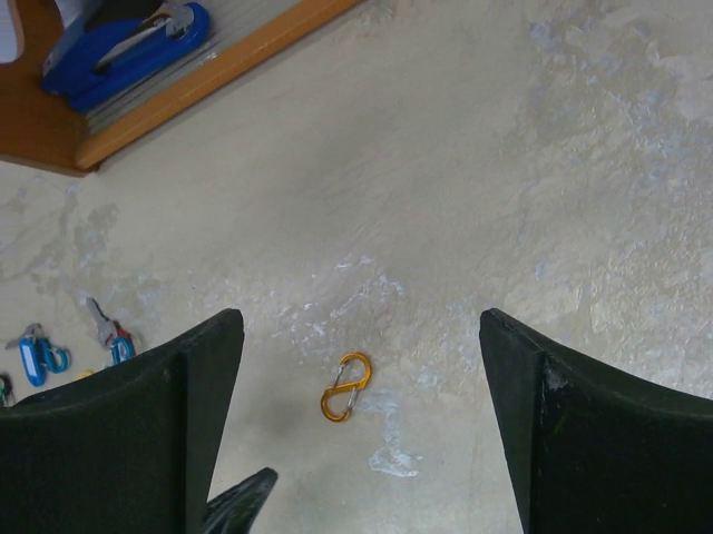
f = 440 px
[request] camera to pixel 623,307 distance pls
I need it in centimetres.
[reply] 24.2 cm
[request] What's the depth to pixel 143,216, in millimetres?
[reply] 366 mm
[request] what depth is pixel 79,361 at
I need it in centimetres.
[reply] 39.0 cm
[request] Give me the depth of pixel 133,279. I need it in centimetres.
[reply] 36.9 cm
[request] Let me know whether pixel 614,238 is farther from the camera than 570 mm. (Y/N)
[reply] N
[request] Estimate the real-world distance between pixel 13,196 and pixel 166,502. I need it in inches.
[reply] 18.4 in
